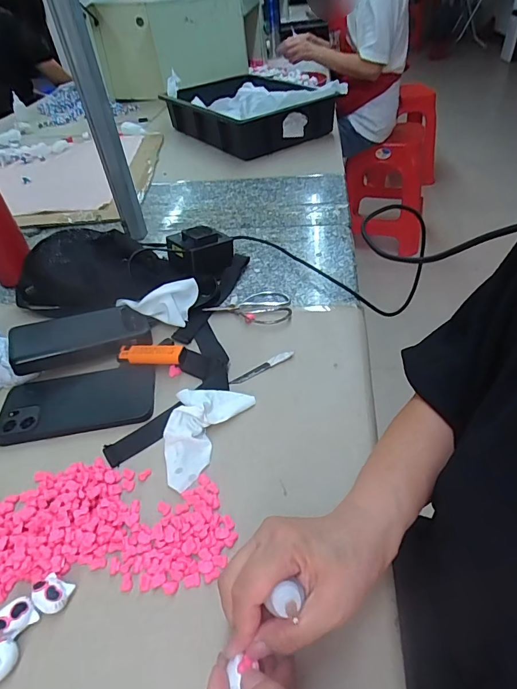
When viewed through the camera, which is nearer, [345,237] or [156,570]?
[156,570]

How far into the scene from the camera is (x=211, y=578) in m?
0.31

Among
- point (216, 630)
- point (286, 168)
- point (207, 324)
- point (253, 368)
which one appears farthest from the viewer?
point (286, 168)

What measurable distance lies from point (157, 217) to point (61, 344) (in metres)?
0.42

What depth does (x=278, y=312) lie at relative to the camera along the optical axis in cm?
53.0

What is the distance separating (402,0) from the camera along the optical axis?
1.49 m

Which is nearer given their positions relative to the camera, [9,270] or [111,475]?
[111,475]

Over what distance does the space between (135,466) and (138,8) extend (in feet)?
5.55

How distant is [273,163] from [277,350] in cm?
72.3

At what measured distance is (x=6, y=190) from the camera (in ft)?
3.50

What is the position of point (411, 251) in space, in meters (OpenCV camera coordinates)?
(0.751, -0.454, 2.002)

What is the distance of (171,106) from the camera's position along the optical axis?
1160 millimetres

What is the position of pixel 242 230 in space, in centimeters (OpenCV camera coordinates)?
(-2.9, -20.4, 73.0)

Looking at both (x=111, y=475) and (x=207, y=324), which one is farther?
(x=207, y=324)

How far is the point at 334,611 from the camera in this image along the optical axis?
0.24m

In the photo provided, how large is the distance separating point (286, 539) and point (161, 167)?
3.206 ft

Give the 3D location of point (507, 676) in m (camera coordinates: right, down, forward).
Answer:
(0.128, 0.171, 0.210)

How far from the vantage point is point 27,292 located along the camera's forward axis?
606 mm

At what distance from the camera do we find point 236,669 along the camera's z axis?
238mm

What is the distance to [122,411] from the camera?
43.0 cm

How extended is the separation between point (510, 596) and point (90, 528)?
296mm

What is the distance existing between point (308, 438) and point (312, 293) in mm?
236

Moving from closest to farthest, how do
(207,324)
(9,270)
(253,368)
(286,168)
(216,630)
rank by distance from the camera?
(216,630), (253,368), (207,324), (9,270), (286,168)
